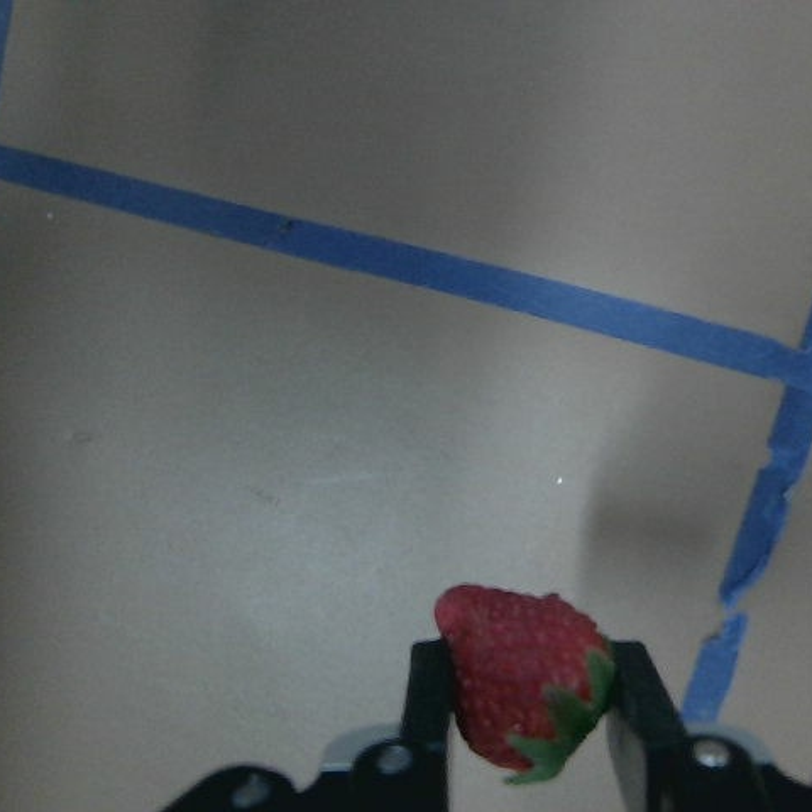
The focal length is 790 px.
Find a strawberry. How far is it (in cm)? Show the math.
Pixel: (532, 660)
Edge pixels: (514, 593), (552, 775)
Size in pixels = √((552 − 514)² + (775 − 593)²) = 186 px
Actual size ≈ 3.2 cm
Depth = focal length × actual size / size in pixels = 790 × 3.2 / 186 = 13.6 cm
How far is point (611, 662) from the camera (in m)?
0.144
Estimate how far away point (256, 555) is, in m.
0.224
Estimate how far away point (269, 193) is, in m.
0.211
